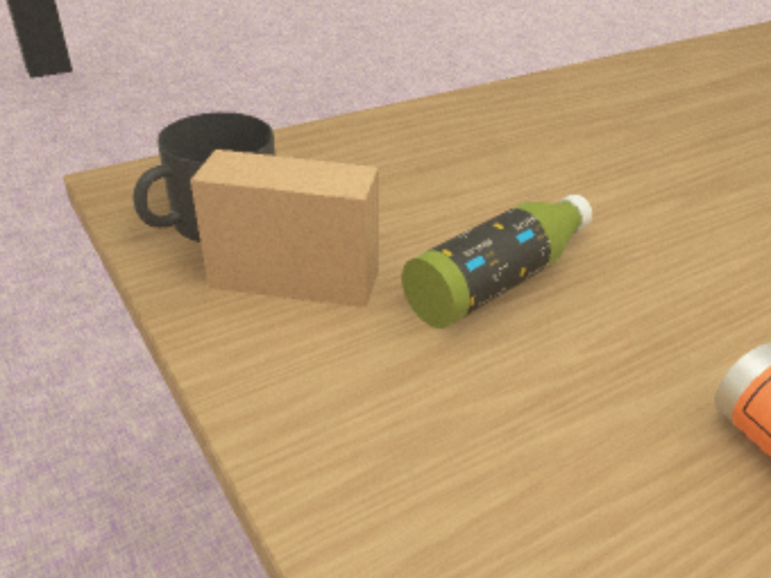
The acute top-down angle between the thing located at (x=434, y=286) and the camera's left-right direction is 41 degrees.
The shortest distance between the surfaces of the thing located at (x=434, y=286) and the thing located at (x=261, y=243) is 1.0 inches.
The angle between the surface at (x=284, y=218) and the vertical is 0 degrees.
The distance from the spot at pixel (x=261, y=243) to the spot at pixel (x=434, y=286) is 5.0 inches.
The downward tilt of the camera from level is 38 degrees.
